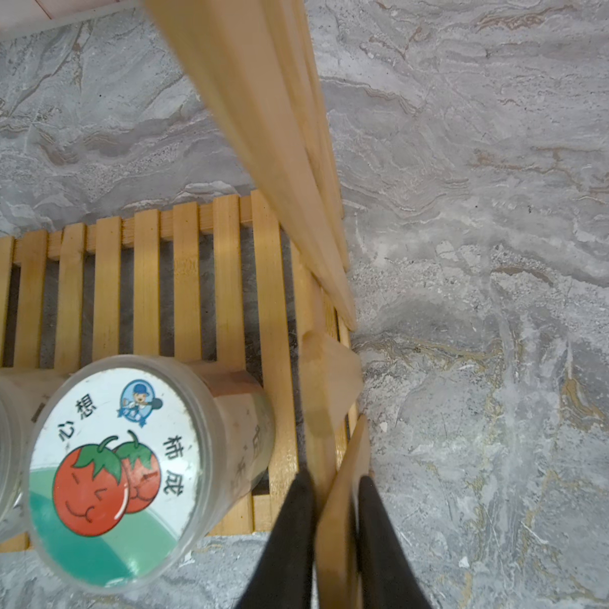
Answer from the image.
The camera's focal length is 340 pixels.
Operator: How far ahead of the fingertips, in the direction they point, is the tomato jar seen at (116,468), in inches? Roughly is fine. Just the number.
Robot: 1
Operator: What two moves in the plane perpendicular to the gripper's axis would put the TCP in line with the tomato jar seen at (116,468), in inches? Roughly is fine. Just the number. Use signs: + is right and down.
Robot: (-3, 1)
